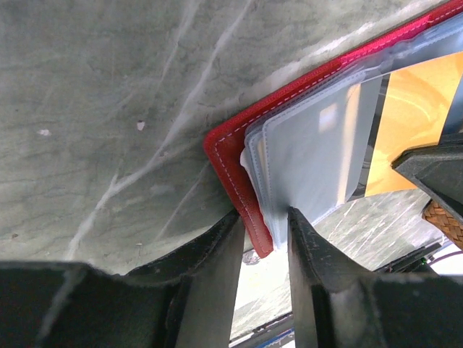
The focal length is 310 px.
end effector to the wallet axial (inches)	1.9
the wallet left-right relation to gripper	right
